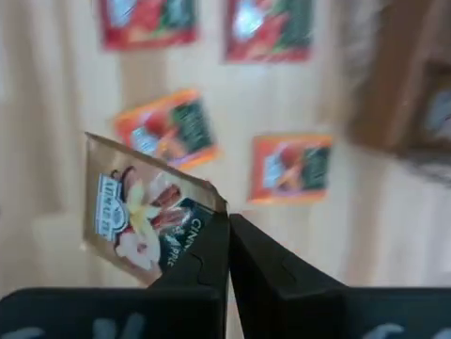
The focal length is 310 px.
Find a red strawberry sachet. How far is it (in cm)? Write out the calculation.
Position in the image: (144, 24)
Endpoints: (101, 24), (194, 24)
Apparent span = 194 - 101 = 93 px
Real span ≈ 7.2 cm
Distance = focal length * real span / apparent span = 310 * 7.2 / 93 = 24.0 cm
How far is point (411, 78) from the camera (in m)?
0.23
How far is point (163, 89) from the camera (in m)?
0.25
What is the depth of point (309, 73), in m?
0.27
